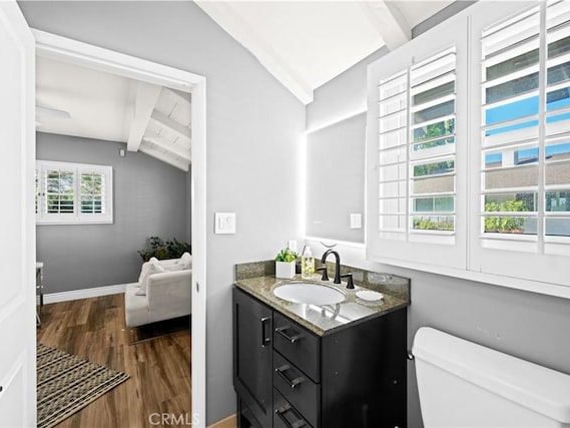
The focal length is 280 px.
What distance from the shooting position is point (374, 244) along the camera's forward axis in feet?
4.91

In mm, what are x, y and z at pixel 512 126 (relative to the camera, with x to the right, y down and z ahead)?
(813, -312, 1024)

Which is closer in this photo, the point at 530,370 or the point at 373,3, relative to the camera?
the point at 530,370

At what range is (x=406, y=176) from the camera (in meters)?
1.34

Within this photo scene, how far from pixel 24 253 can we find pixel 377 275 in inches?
63.6

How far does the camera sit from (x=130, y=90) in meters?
2.69

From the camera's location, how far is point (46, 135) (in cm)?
396

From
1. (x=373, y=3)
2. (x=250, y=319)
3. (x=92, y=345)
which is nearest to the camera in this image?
(x=373, y=3)

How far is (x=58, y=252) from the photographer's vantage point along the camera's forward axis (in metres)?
4.04

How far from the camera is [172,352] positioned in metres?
2.66

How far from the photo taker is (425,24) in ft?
4.52

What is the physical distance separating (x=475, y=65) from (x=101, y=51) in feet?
5.38

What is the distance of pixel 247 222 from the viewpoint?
6.01 ft

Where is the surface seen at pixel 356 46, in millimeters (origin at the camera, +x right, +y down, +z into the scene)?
(399, -943, 1602)

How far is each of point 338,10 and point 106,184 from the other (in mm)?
4312

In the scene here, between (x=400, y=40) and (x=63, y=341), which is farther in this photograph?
(x=63, y=341)

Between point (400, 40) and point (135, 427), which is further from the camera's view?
point (135, 427)

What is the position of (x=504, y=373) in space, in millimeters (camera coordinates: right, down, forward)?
(724, 526, 946)

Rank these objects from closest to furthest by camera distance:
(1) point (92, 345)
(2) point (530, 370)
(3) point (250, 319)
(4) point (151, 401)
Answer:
(2) point (530, 370)
(3) point (250, 319)
(4) point (151, 401)
(1) point (92, 345)

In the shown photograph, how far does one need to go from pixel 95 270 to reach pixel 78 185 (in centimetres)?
130

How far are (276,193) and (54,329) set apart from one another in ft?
10.1

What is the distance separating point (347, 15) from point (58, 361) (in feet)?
11.1

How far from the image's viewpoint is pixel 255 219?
6.14 ft
